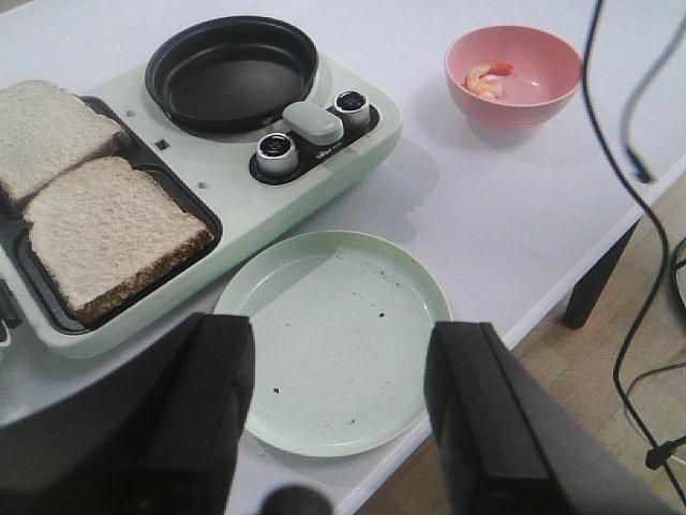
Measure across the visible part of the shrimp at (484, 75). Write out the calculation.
True size: about 3.6 cm
Edges: (471, 70), (501, 83)
Size in pixels = sqrt((501 - 471)^2 + (83 - 70)^2) = 33 px
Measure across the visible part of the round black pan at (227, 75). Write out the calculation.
True size: about 16.3 cm
Edges: (145, 77), (316, 70)
Size in pixels = sqrt((316 - 145)^2 + (77 - 70)^2) = 171 px
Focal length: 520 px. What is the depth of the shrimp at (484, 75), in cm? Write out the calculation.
Distance = focal length * true size / size in pixels = 520 * 3.6 / 33 = 56.7 cm
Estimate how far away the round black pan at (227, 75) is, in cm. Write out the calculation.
Distance = focal length * true size / size in pixels = 520 * 16.3 / 171 = 49.6 cm
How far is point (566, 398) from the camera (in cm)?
113.5
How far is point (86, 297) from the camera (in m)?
0.363
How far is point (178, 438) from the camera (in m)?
0.077
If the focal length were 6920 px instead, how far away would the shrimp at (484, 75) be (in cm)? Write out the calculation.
Distance = focal length * true size / size in pixels = 6920 * 3.6 / 33 = 754.9 cm
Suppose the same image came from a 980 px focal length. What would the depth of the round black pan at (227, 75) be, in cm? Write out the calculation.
Distance = focal length * true size / size in pixels = 980 * 16.3 / 171 = 93.4 cm
